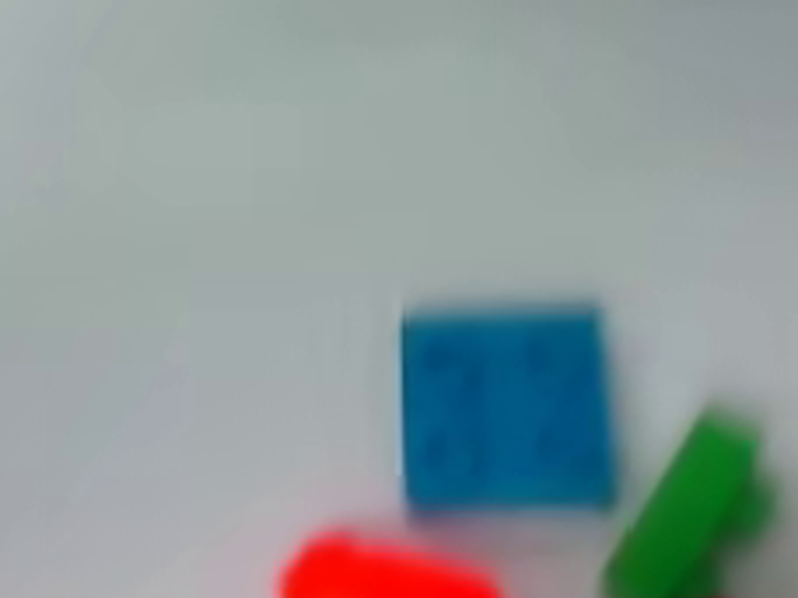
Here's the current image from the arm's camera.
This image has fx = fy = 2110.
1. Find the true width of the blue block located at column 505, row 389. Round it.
About 3 cm, judging by the image.
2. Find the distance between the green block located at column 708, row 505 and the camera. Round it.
Close to 31 cm.
